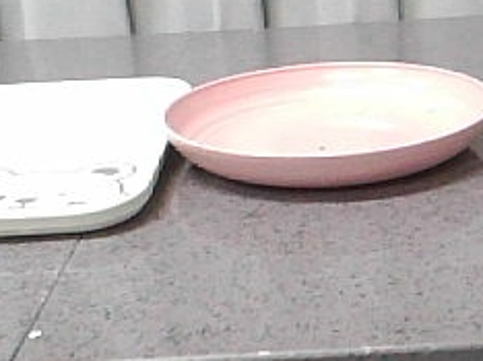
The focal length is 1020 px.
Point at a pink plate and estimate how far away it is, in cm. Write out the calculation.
Pixel: (331, 124)
Edges: (168, 124), (481, 124)
Size in the image = 481 - 168 = 313 px
Real size ≈ 18.8 cm
Depth = focal length × real size / size in the image = 1020 × 18.8 / 313 = 61.3 cm
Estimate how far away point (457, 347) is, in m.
0.39
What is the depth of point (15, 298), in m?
0.45
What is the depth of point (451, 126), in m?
0.61
